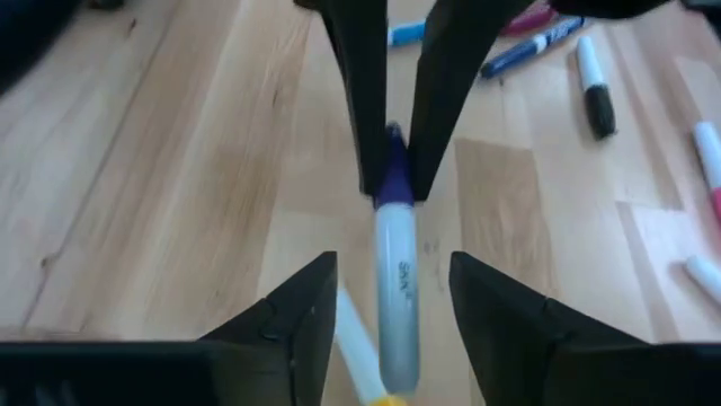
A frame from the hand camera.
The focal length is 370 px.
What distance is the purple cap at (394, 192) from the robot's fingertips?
0.023 m
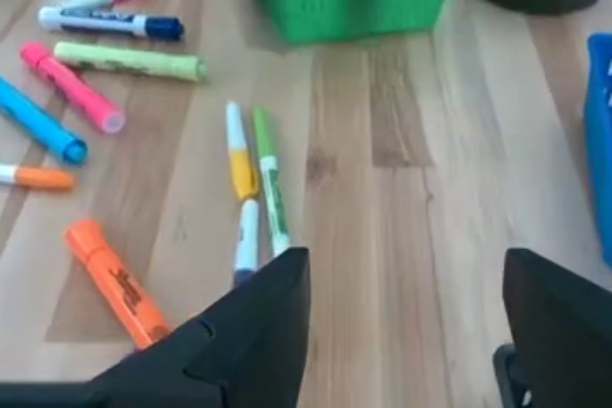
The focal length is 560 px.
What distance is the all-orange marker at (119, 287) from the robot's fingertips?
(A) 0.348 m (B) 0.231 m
(B) 0.231 m
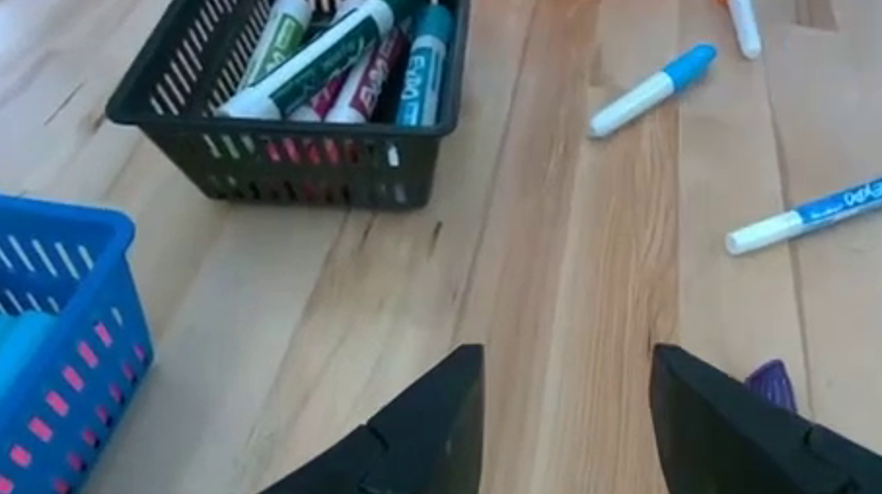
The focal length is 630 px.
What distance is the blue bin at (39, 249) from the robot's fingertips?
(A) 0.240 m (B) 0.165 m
(B) 0.165 m
